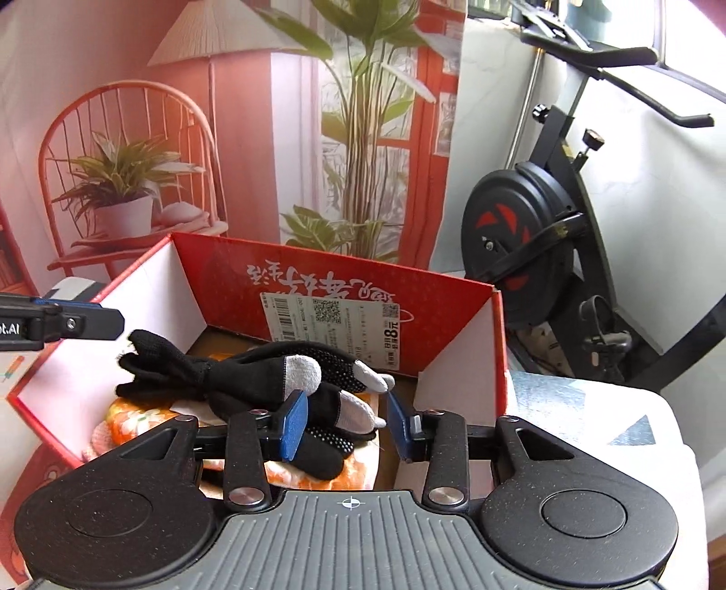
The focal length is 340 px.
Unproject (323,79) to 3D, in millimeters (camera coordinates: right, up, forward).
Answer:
(-45, 441, 516)

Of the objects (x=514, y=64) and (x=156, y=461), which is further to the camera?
(x=514, y=64)

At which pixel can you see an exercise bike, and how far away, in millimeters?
[536, 236], 737 millimeters

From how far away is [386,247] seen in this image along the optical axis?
80.2cm

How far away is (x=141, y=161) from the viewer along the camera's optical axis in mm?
518

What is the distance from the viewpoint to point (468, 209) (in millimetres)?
1033

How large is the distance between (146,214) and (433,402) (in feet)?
2.134

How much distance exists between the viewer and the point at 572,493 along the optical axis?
4.8 cm

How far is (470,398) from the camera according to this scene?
0.660 ft

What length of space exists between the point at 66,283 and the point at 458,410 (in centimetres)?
64.0

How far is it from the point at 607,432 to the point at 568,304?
0.568m

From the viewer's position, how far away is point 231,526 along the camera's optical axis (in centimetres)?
4.7

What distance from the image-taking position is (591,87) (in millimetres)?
642

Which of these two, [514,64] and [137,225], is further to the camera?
[514,64]

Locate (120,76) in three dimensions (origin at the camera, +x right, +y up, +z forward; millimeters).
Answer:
(-411, 434, 387)

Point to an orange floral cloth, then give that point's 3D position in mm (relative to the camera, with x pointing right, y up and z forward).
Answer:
(132,418), at (-150, -70, 194)

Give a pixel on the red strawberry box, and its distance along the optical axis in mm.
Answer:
(318,282), 283 mm

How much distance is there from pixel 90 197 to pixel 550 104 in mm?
1348

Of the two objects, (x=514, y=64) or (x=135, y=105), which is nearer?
(x=135, y=105)

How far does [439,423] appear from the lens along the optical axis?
9.4cm
